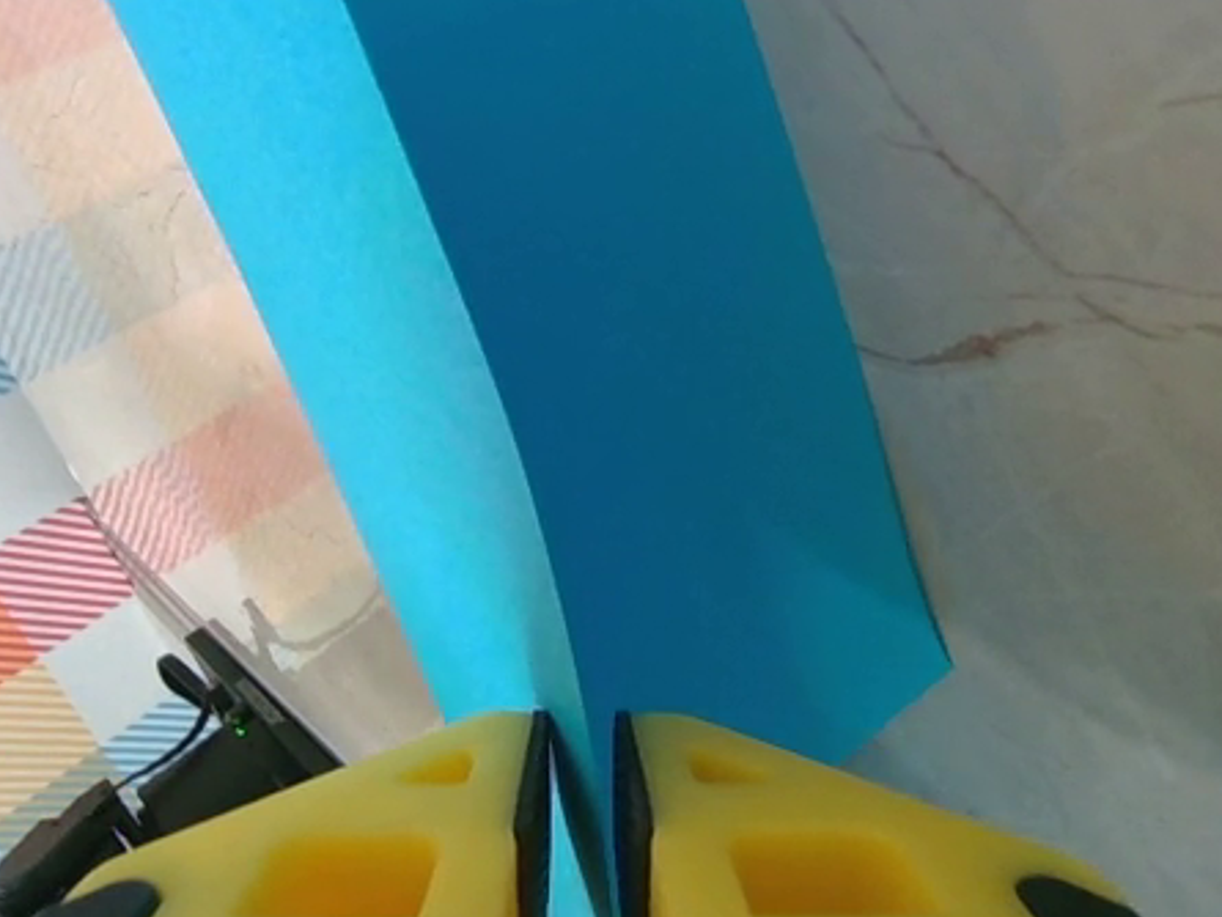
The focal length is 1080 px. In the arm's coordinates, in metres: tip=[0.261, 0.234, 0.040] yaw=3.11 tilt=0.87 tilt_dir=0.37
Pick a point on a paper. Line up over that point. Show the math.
Paper: pixel (605, 300)
Going straight down, the gripper lands at: (581, 765)
Offset right in the picture ≈ -0.012 m (measured in the arm's xy plane; from this camera angle, the point appears right of the landing spot)
Offset up in the picture ≈ 0.036 m
Picture right, in the arm's axes = (cos(yaw), sin(yaw)) = (cos(3.11), sin(3.11)) = (-1.000, 0.032)
Picture up, in the arm's axes = (-sin(yaw), cos(yaw)) = (-0.032, -1.000)
Move = offset right · picture right + offset up · picture up = -0.012 · (-1.000, 0.032) + 0.036 · (-0.032, -1.000) = (0.011, -0.036) m
New position = tip + move = (0.261, 0.234) + (0.011, -0.036) = (0.272, 0.198) m
Distance to move = √(0.011² + (-0.036)²) = 0.038 m
Already lined up (within 0.02 m)? 0.038 ≥ 0.02, so no
